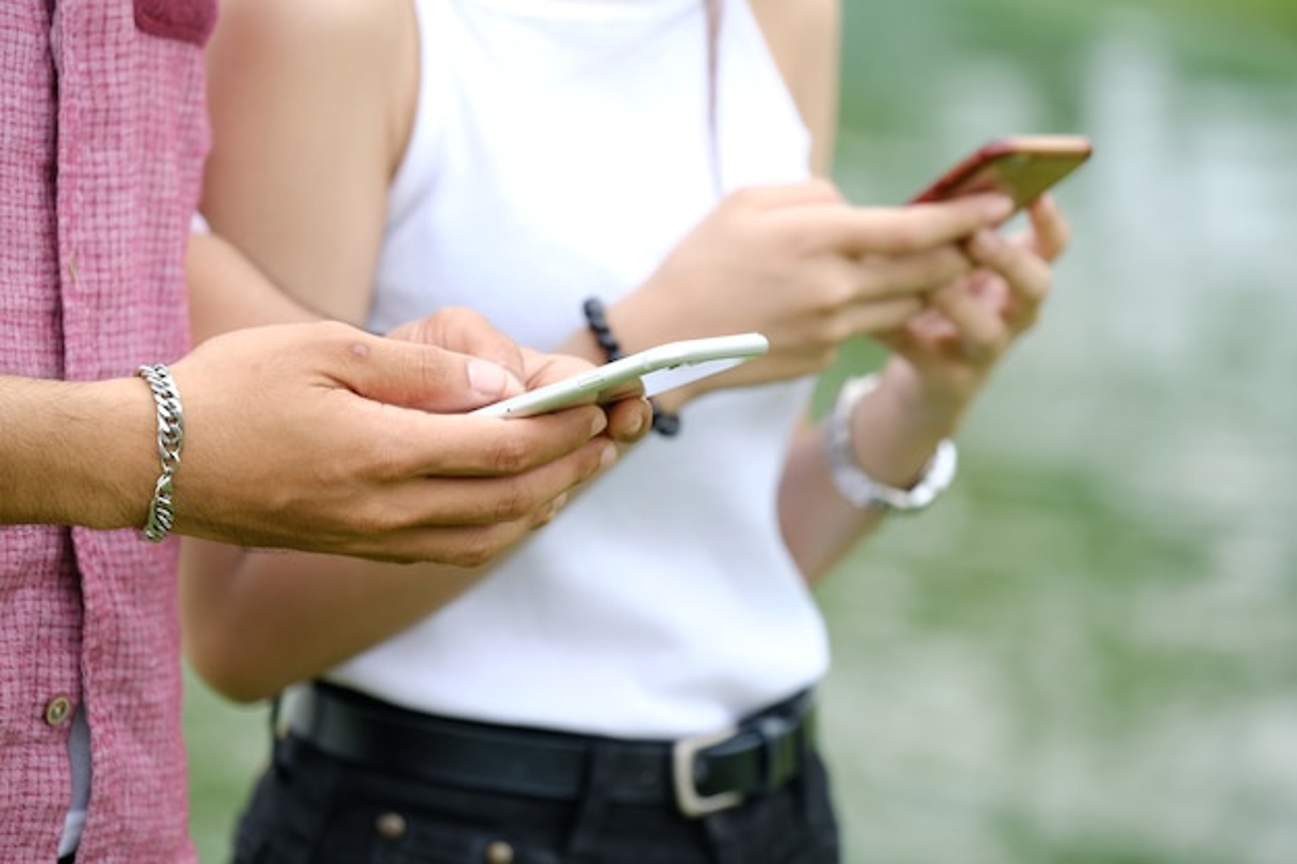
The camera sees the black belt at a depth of 5 feet.
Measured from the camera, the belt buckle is 5 feet away.
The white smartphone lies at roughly 4 feet from the camera.
